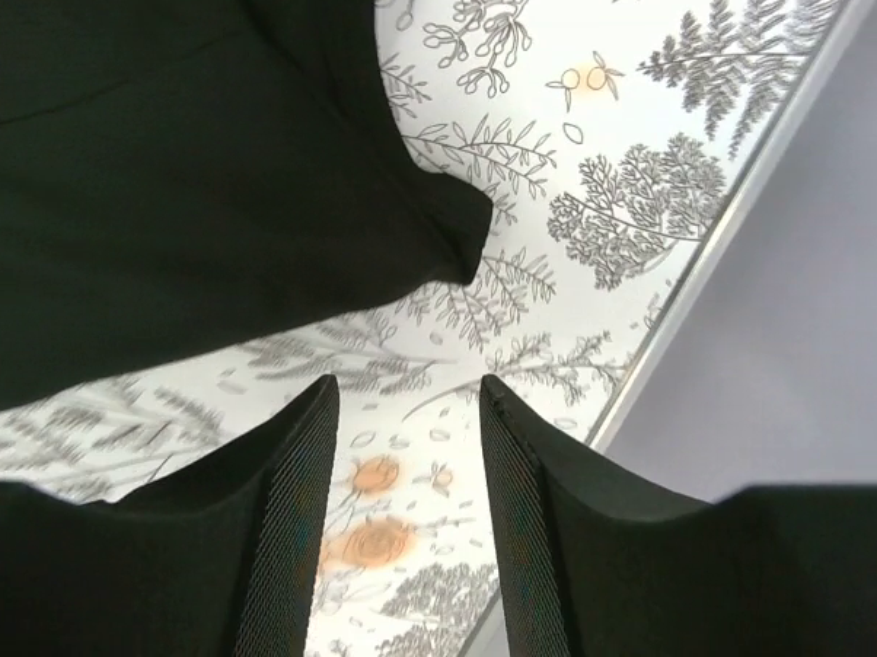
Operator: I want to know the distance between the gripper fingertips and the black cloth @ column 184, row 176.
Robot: 88 mm
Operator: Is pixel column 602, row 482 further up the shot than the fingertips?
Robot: no
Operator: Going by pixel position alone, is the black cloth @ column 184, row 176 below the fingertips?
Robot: no
